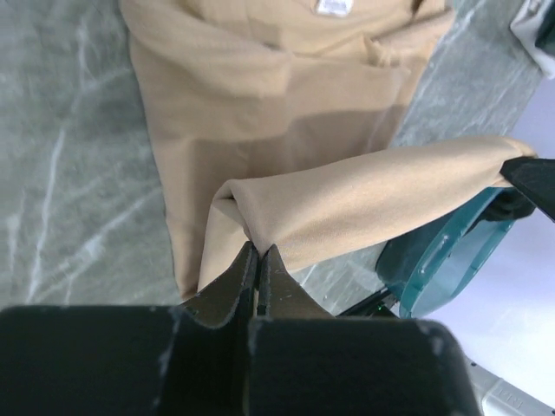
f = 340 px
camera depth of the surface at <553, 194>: 9.1 inches
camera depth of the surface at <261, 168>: 9.1 inches
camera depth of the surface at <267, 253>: 5.0 inches
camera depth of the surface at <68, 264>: 7.8 inches
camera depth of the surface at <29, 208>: 6.6 inches
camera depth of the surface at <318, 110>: 10.0 inches
